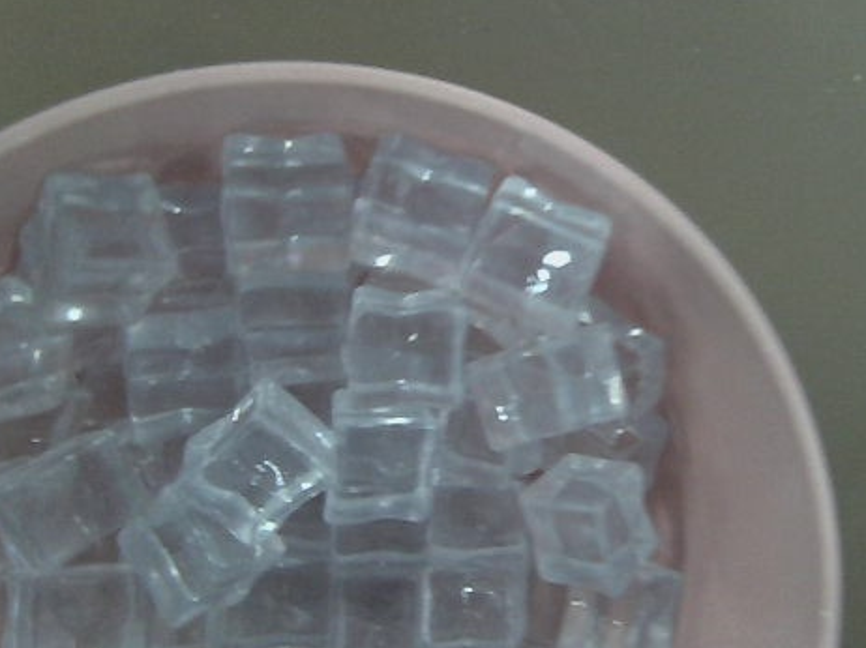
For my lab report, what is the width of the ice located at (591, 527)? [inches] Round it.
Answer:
1
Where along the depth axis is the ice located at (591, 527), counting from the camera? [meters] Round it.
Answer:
0.19
